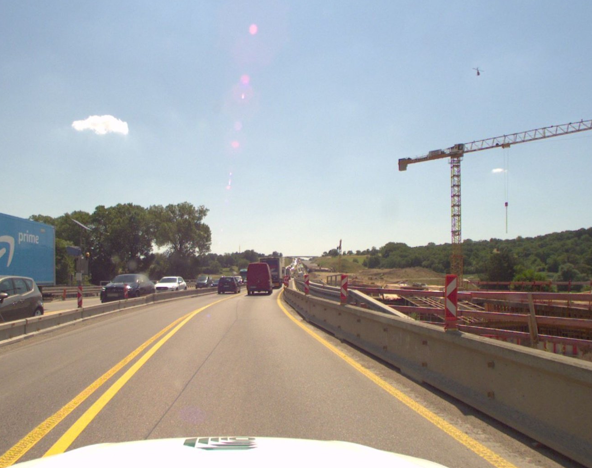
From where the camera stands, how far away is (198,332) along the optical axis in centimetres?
1131

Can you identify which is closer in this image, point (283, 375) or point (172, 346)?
point (283, 375)

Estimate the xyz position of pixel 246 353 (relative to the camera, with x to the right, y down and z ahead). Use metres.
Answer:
(-0.97, 2.24, 8.20)

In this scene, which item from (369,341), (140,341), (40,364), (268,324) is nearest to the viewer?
(40,364)

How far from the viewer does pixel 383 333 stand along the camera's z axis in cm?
800

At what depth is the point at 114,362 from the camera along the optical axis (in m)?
7.13

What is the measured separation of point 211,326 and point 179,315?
4136 mm

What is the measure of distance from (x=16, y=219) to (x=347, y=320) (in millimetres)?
14117

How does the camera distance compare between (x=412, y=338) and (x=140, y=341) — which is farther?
(x=140, y=341)

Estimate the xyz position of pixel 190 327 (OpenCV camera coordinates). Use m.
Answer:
(-3.06, 2.67, 12.20)

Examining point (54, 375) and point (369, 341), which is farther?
point (369, 341)

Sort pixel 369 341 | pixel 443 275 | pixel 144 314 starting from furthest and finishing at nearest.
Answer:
pixel 144 314, pixel 369 341, pixel 443 275

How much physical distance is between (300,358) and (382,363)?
55.9 inches

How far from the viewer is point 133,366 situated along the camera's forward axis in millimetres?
6779

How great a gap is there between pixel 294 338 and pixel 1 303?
7554 mm

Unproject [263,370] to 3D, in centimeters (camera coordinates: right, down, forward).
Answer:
(-54, 212, 684)

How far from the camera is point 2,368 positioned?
6.39 metres

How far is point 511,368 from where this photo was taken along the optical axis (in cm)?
468

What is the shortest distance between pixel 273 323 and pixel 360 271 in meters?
4.13

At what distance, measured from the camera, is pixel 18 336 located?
9.15 meters

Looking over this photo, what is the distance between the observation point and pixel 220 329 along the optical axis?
12.1m

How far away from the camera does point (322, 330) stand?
12.1 meters

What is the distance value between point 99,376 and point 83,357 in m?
1.74
